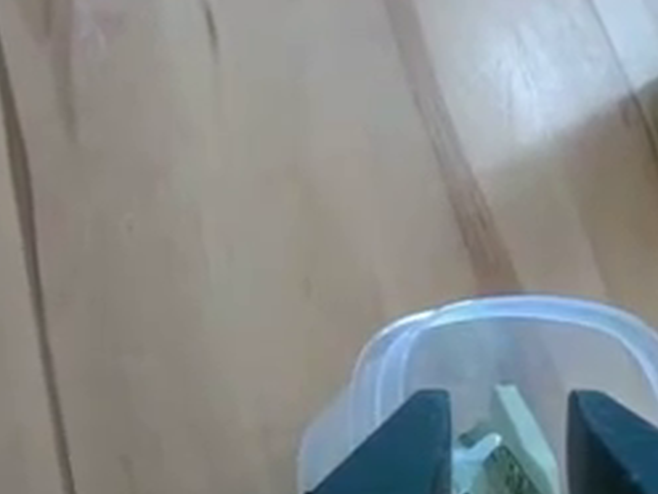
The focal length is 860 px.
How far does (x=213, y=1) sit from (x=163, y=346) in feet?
0.34

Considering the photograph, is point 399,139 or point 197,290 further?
point 399,139

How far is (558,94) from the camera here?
1.018 ft

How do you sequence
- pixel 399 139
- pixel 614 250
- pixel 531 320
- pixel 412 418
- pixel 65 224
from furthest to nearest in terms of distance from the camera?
pixel 614 250
pixel 399 139
pixel 65 224
pixel 531 320
pixel 412 418

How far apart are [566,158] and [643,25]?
103 millimetres

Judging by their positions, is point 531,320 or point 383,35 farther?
point 383,35

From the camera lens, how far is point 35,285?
19.3cm

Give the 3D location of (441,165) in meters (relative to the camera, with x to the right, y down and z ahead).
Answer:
(0.036, -0.025, 0.266)

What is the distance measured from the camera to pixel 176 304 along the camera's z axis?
206 millimetres

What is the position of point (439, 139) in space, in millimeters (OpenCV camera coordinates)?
(35, -34, 270)

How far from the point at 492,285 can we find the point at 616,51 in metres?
0.14

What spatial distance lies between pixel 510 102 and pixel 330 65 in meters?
0.07

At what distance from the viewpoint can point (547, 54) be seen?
1.039 feet

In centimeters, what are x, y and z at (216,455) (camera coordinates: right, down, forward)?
(-2.4, 4.6, 19.4)

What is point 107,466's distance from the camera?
0.603ft

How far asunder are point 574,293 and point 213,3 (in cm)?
13.9

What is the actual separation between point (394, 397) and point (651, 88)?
235mm

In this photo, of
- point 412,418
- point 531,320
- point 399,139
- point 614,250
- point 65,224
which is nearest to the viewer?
point 412,418

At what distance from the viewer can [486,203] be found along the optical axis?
0.880 ft

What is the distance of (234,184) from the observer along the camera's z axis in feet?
0.75

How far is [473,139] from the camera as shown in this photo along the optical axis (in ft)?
0.91

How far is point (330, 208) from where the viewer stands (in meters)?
0.24

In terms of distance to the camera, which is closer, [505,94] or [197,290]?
[197,290]
